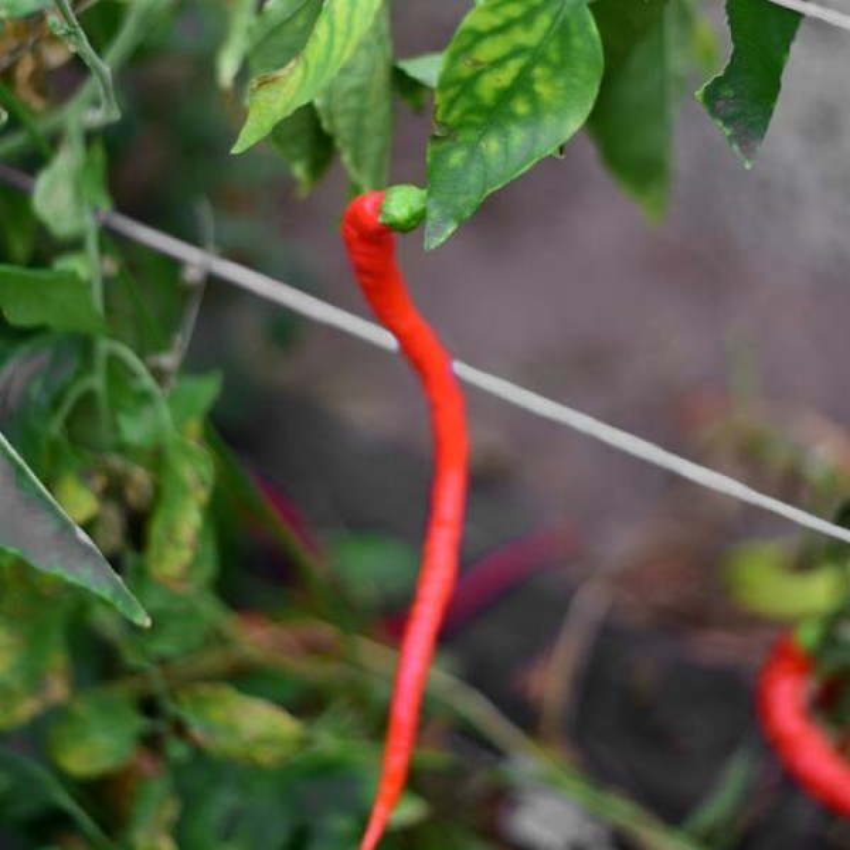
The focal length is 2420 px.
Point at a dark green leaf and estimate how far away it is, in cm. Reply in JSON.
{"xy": [238, 724], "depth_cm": 81.2}
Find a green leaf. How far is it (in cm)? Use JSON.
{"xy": [179, 513], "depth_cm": 76.6}
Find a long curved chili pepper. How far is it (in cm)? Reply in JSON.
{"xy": [445, 486], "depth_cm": 74.9}
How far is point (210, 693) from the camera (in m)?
0.823
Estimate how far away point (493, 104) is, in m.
0.657
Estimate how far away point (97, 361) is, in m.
0.777
